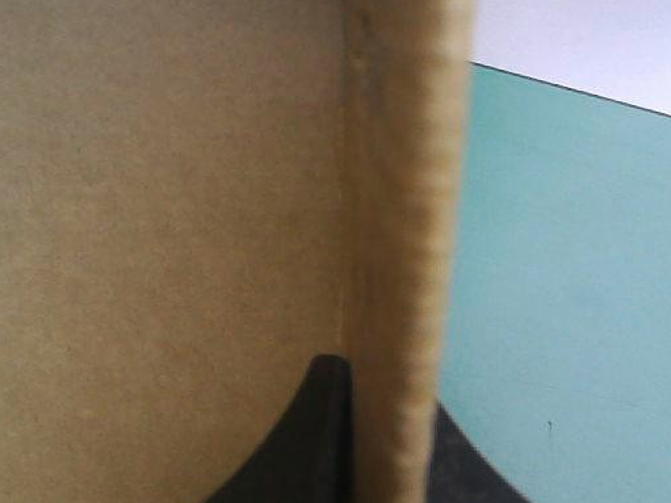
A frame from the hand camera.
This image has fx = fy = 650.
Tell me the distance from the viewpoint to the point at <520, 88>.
about 43.5 centimetres
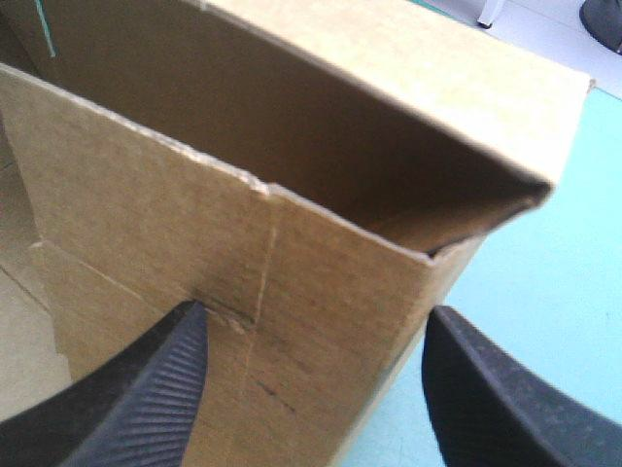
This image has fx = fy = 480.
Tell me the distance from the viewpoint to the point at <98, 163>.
about 11.4 centimetres
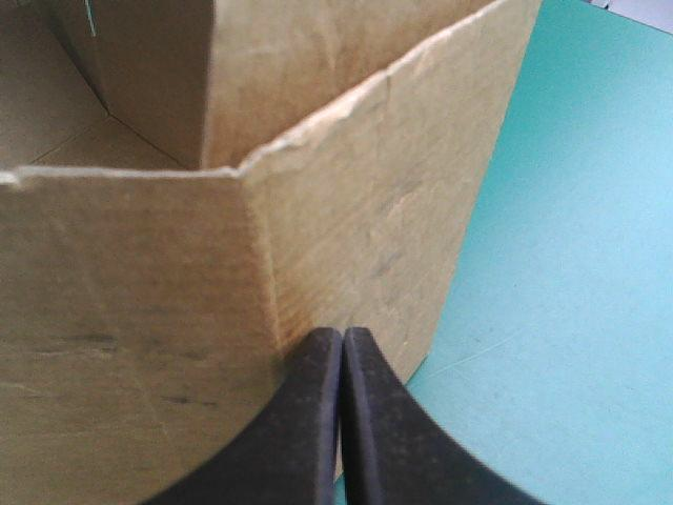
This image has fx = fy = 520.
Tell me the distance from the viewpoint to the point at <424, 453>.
about 7.1 centimetres
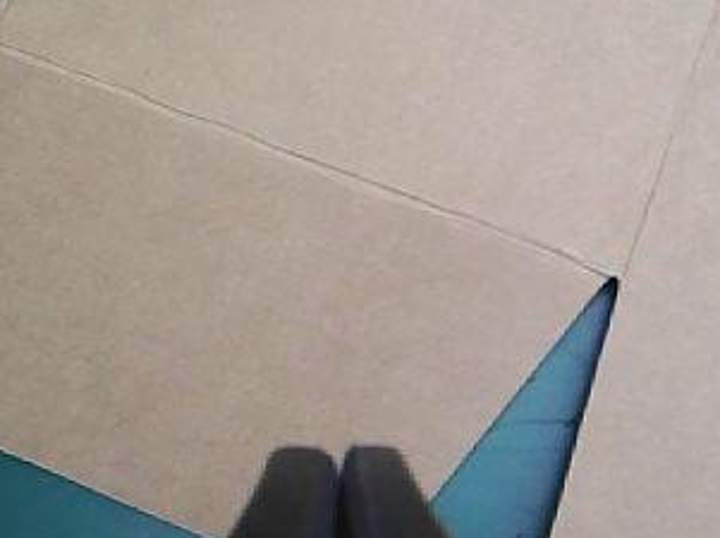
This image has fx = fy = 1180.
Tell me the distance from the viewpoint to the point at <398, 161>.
about 31.0 centimetres
